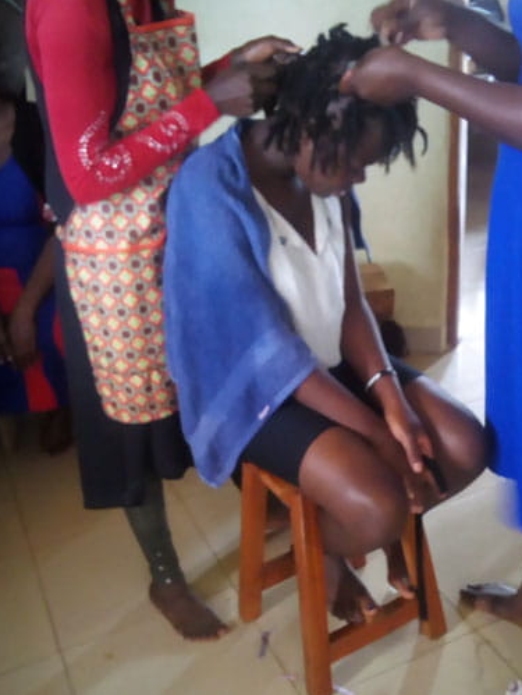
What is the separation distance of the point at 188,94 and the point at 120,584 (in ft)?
3.31

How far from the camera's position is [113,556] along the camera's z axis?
173cm

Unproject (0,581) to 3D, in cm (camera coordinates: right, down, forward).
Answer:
(-57, 51, 168)

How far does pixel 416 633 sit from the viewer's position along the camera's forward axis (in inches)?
56.4

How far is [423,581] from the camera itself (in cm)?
135

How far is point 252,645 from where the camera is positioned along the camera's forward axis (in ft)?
4.73

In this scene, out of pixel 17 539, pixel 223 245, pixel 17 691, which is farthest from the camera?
pixel 17 539

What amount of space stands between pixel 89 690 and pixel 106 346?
2.10 feet

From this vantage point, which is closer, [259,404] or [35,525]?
[259,404]

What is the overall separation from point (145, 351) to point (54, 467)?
970 millimetres

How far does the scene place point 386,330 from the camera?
2357 mm

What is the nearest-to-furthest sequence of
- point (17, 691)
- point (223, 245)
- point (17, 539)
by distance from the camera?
point (223, 245) → point (17, 691) → point (17, 539)

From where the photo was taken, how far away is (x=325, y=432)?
46.5 inches

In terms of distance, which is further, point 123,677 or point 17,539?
point 17,539

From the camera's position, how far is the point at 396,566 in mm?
1449

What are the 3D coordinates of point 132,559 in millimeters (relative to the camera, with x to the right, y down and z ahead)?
(-285, 471, 1712)

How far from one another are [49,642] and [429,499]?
0.80 m

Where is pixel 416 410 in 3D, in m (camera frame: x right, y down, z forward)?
(0.27, 0.11, 1.33)

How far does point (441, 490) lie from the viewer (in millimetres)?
1273

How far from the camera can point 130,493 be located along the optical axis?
1400mm

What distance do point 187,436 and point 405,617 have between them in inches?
21.0

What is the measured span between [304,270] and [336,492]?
37 centimetres
